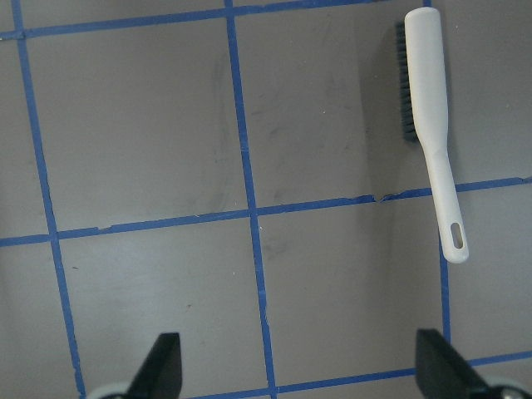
Q: Tell me the gap between the fingertips and the brush handle seen at (455, 247).
A: 12.3 in
